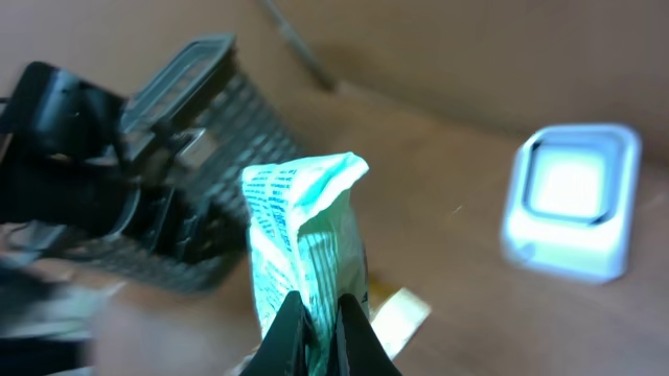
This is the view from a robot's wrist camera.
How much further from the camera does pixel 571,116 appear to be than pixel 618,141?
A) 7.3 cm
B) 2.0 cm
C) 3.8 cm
A
